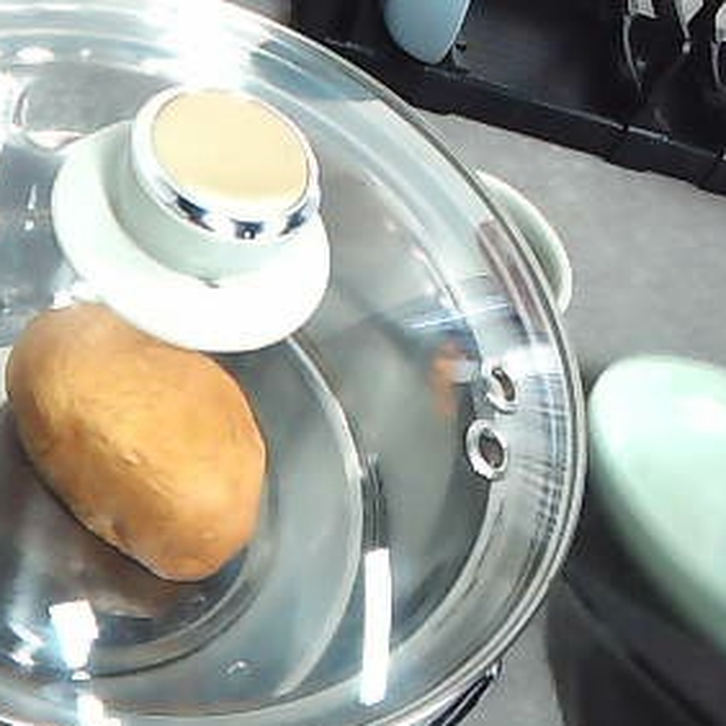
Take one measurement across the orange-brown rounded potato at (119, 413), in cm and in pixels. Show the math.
Real size ≈ 9.2 cm
Edge pixels: (30, 324), (245, 539)
Apparent size = sqrt((245 - 30)^2 + (539 - 324)^2) = 304 px
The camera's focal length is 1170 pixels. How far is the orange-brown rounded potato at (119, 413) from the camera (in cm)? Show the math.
Depth = focal length * real size / apparent size = 1170 * 9.2 / 304 = 35.4 cm
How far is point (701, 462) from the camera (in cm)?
49.6
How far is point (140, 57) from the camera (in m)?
0.378
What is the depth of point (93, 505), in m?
0.347
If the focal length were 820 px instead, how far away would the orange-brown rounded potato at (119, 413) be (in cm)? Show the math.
Depth = focal length * real size / apparent size = 820 * 9.2 / 304 = 24.8 cm
